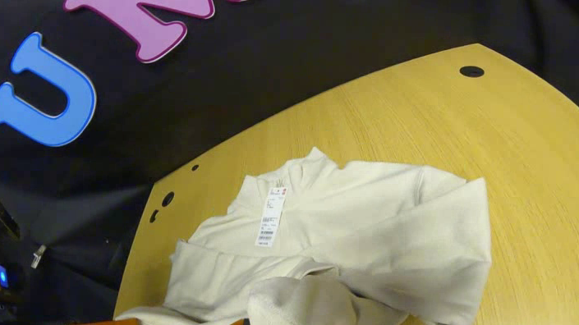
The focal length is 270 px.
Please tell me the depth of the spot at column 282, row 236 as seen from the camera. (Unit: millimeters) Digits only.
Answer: 397
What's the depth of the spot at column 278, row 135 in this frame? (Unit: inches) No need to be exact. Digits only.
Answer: 25
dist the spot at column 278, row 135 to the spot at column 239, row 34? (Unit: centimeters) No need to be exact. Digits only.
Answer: 29
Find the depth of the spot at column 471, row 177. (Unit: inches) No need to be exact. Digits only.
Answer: 12
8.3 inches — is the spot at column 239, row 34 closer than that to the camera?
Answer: no
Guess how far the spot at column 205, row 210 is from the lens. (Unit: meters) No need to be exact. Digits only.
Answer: 0.57
